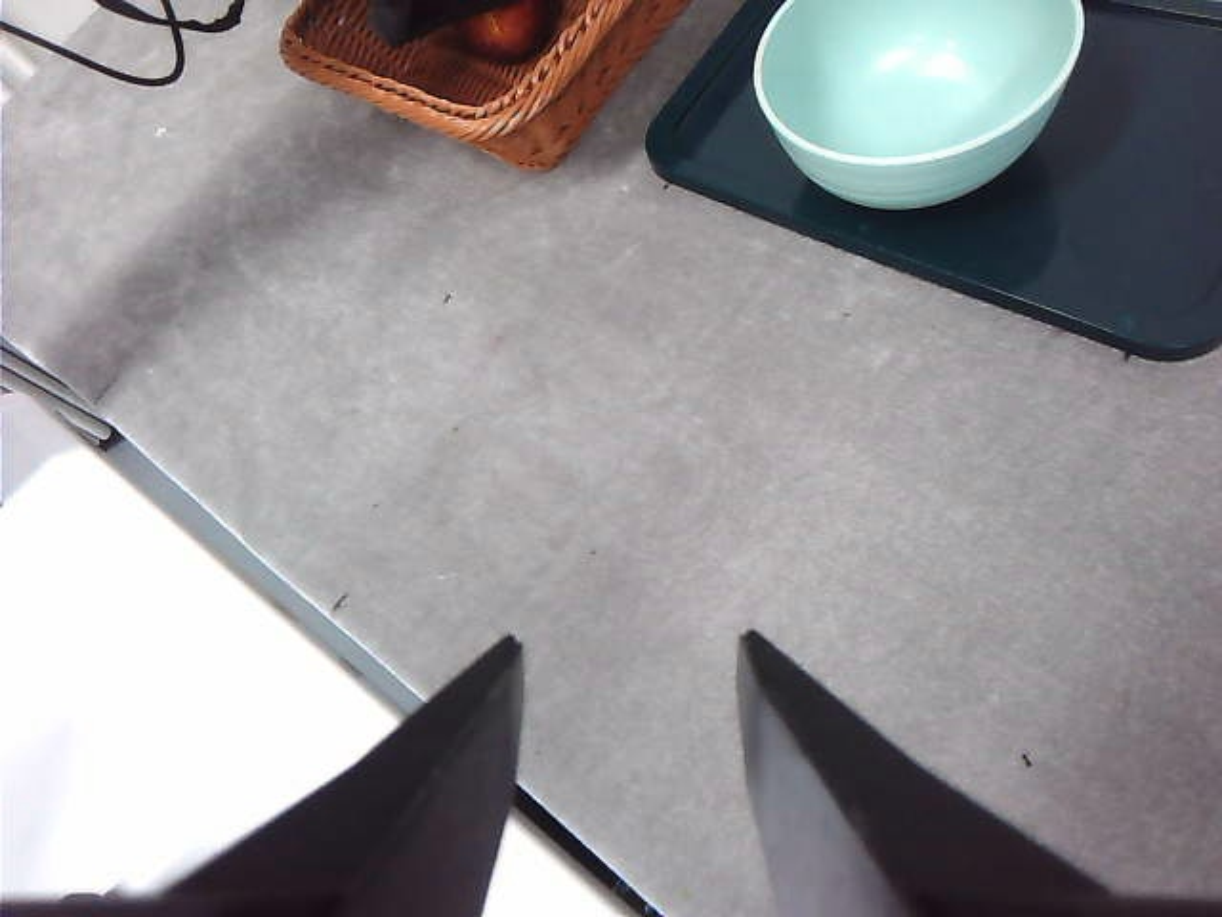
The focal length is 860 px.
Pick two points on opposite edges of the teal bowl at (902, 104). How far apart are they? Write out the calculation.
Physical span ≈ 10.6 cm
Opposite edges: (760, 105), (1056, 105)
Apparent span = 1056 - 760 = 296 px
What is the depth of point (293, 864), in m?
0.070
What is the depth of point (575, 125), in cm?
43.6
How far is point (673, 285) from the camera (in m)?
0.392
